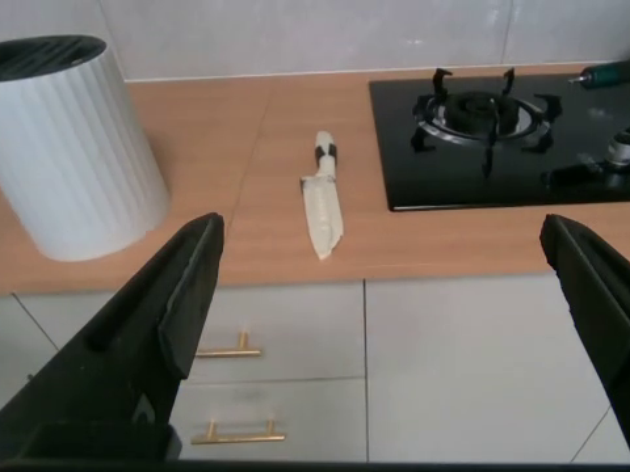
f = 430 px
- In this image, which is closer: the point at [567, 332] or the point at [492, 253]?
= point at [492, 253]
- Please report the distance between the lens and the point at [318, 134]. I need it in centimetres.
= 62.3
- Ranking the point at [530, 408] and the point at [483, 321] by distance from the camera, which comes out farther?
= point at [530, 408]
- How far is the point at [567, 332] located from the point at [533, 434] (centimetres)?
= 37.9
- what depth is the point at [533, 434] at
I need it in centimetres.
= 76.6
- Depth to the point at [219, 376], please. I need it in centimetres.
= 60.7
